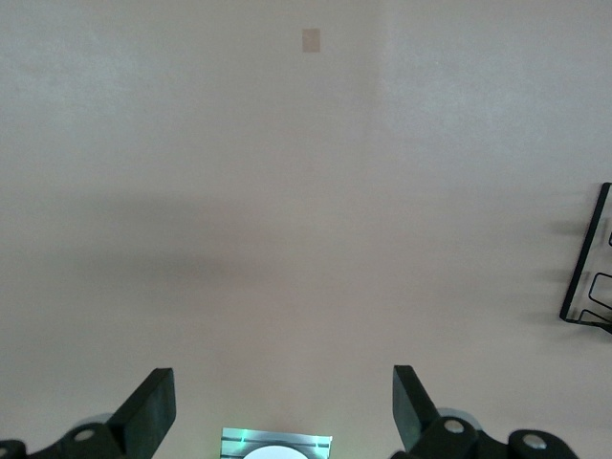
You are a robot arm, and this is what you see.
sensor-to-spot at pixel x=357, y=71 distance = 51.0 centimeters
sensor-to-spot at pixel x=234, y=433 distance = 65.6 centimeters
sensor-to-spot at pixel x=459, y=298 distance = 59.3 centimeters
sensor-to-spot at pixel x=334, y=129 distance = 53.0 centimeters
sensor-to-spot at pixel x=16, y=399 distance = 63.7 centimeters
